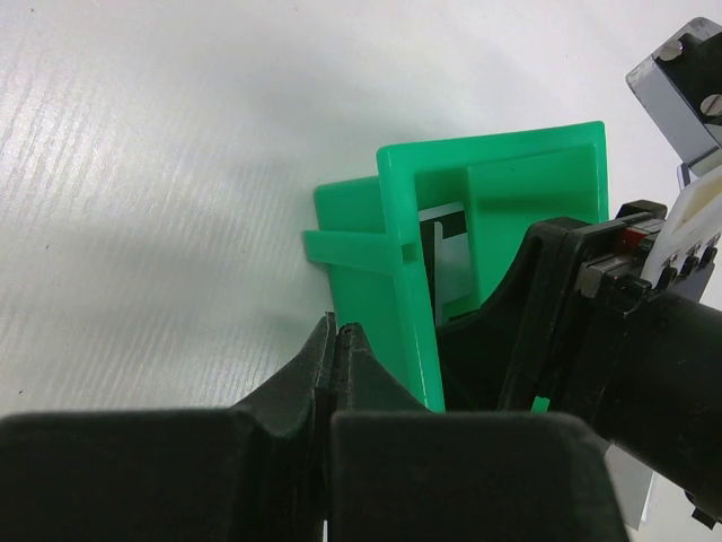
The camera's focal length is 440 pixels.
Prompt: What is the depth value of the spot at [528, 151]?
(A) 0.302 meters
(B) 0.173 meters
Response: (B)

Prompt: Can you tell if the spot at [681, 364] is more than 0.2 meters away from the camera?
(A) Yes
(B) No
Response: (B)

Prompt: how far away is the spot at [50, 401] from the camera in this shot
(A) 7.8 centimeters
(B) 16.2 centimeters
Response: (B)

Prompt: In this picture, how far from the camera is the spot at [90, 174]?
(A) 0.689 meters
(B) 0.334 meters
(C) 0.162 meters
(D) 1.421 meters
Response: (C)

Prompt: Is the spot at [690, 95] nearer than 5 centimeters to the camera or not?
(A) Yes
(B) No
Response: (B)

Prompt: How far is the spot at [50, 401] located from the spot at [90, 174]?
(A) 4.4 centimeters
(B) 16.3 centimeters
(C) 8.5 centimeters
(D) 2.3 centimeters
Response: (C)

